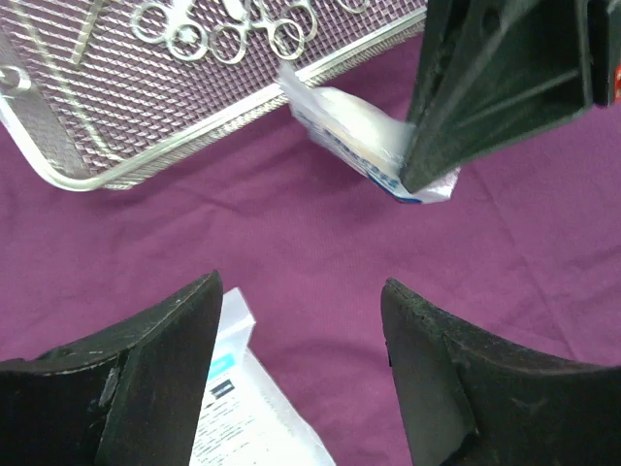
Lining my fingers up with the white packet takes a sideways move of 20 mm to the right.
In this image, the cloth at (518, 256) sits on the gripper's right.
